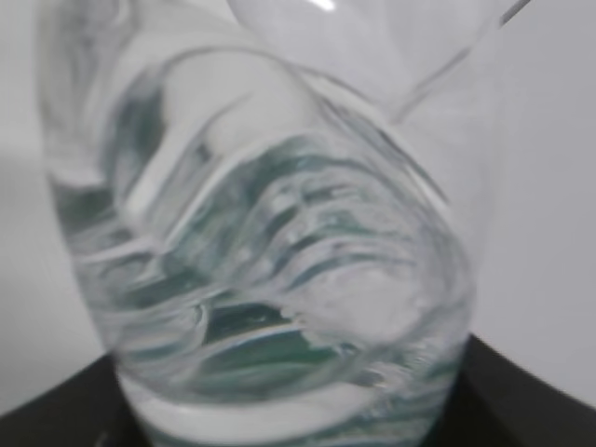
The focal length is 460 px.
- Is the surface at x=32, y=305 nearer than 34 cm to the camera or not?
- yes
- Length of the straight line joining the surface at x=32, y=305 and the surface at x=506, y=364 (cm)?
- roughly 21.1 cm
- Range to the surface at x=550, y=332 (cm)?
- roughly 32.3 cm
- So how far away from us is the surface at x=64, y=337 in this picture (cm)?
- roughly 21.4 cm
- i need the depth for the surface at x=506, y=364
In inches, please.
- roughly 3.1 in
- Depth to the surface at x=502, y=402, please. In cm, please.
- roughly 6.6 cm
